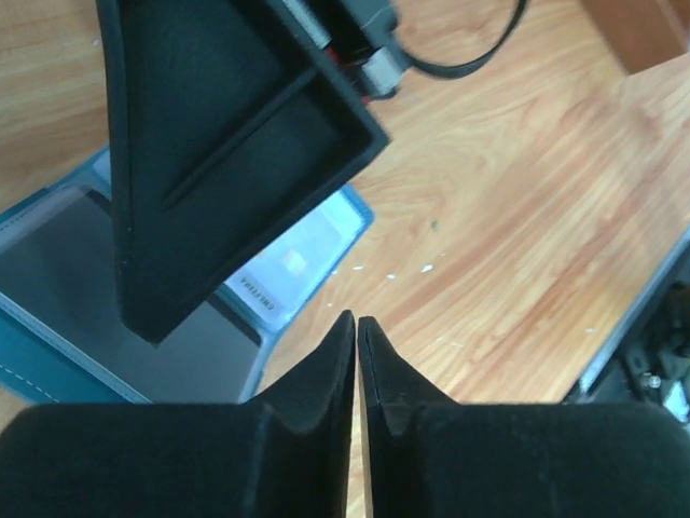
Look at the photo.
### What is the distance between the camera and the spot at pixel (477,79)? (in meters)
0.300

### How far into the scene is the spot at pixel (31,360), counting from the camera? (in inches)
5.1

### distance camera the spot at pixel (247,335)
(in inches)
7.4

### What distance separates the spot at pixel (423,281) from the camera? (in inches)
10.2

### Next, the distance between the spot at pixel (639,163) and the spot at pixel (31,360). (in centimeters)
46.5

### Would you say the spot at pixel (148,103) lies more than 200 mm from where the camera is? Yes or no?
no

